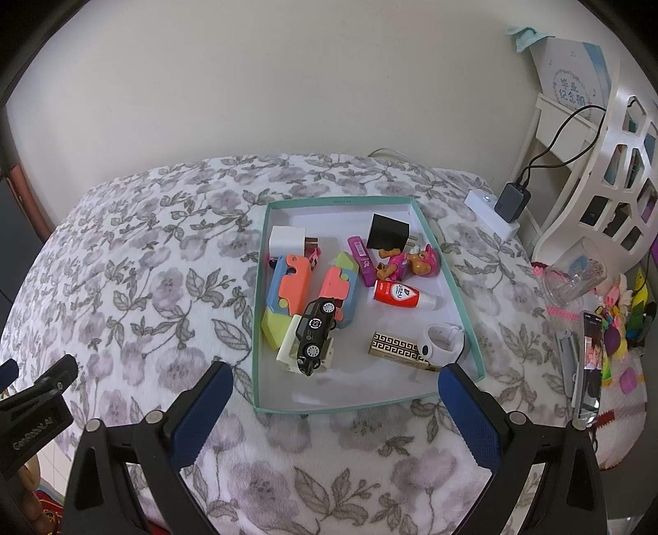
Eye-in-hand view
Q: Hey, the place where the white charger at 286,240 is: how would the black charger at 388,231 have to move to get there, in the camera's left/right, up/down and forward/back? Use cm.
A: left 12.5, down 1.6, back 2.5
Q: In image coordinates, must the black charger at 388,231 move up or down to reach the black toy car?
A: down
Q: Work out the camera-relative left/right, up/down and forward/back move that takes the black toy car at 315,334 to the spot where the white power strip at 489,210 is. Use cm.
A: right 30.2, up 18.4, forward 17.2
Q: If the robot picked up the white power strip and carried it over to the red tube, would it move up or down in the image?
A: down
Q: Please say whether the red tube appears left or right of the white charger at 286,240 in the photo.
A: right
